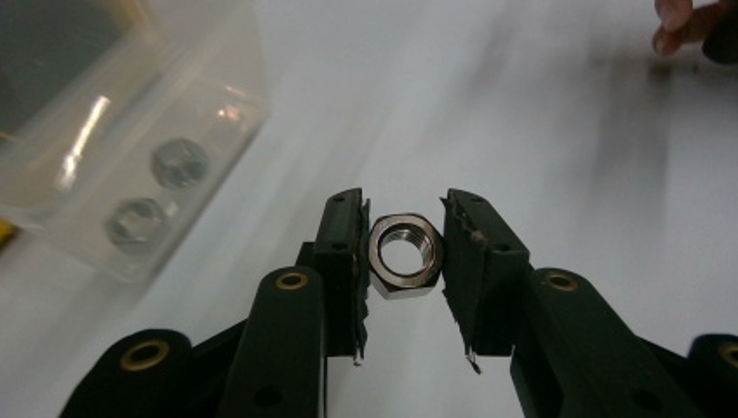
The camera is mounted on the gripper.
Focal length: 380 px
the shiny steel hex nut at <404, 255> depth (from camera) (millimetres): 185
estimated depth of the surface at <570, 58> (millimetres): 254
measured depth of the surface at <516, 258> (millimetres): 73
